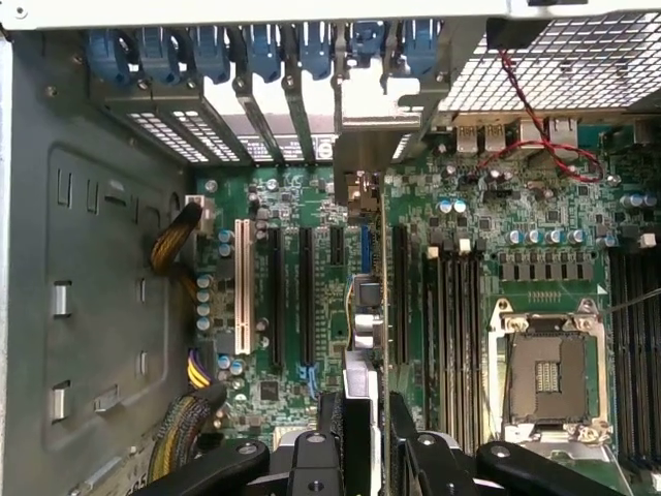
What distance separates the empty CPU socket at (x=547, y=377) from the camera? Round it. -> approximately 26 cm
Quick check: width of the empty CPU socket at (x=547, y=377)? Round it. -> approximately 5 cm
